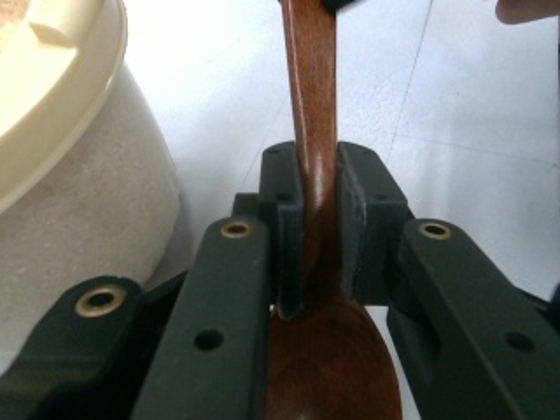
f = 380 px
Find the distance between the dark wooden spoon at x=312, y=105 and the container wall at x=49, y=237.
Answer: Somewhere around 4 inches.
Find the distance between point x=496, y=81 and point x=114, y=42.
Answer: Somewhere around 11 inches.
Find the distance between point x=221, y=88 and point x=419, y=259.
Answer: Somewhere around 11 inches.
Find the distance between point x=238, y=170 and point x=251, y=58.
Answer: Somewhere around 5 inches.
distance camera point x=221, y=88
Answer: Its depth is about 13 inches.
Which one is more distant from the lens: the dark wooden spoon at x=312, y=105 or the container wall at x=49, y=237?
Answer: The container wall is further away.
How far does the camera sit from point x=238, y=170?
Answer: That's 11 inches.
